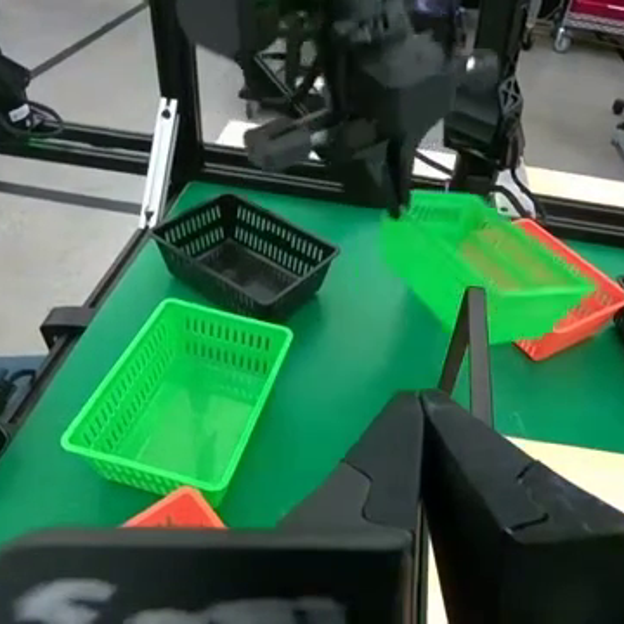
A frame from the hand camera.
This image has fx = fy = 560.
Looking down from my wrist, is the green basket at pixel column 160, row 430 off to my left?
yes
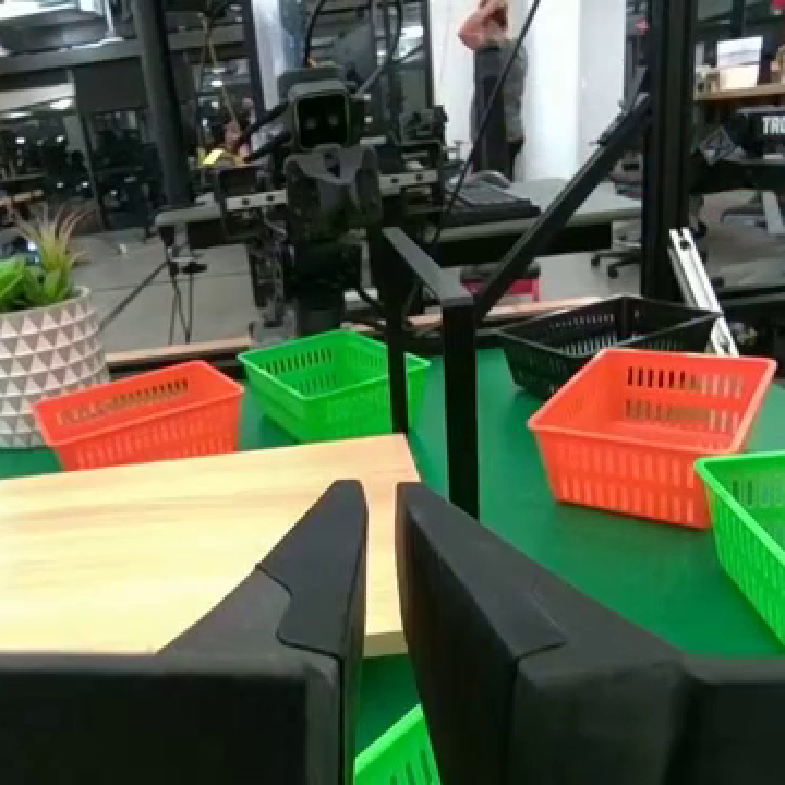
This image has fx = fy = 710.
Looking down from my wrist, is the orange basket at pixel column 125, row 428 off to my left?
yes
